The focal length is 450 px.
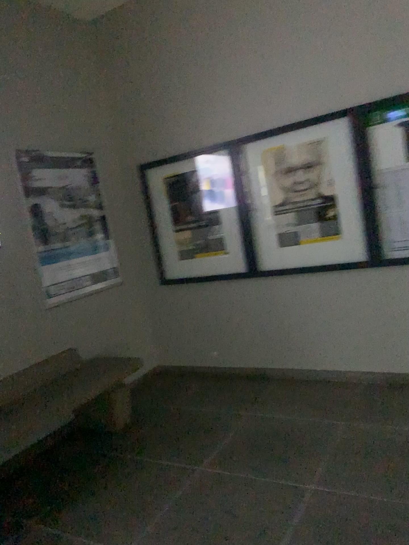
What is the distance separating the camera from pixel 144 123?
159 inches

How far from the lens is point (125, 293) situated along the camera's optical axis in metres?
4.16

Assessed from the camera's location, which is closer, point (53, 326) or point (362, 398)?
point (362, 398)

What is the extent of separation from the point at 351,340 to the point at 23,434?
7.75 ft

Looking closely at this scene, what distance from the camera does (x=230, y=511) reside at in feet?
7.37

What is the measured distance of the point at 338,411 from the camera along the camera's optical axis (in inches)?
120

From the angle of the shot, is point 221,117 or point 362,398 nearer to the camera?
point 362,398

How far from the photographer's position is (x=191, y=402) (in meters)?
3.60

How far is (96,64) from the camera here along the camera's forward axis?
4.03 meters

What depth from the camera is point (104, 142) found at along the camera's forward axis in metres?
4.11

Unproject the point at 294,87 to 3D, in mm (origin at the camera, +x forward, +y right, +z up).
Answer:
(3322, 662, 1312)

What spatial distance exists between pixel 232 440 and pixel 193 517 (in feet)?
2.29

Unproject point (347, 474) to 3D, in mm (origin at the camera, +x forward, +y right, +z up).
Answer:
(2354, 745, -1080)

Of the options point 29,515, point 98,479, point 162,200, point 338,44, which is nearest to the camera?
point 29,515

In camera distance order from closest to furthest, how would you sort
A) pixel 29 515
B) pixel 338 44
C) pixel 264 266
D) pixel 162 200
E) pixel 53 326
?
pixel 29 515 → pixel 338 44 → pixel 53 326 → pixel 264 266 → pixel 162 200

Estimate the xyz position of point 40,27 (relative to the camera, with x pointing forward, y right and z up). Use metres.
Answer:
(3.61, -1.30, 1.90)

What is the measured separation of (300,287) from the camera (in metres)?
3.61

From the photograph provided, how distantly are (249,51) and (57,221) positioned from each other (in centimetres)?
198

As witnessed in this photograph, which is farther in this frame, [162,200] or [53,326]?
[162,200]

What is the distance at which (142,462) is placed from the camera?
2826 millimetres

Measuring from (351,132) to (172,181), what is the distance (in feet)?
5.15

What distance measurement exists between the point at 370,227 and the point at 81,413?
258 cm

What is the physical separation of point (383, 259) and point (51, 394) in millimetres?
2448
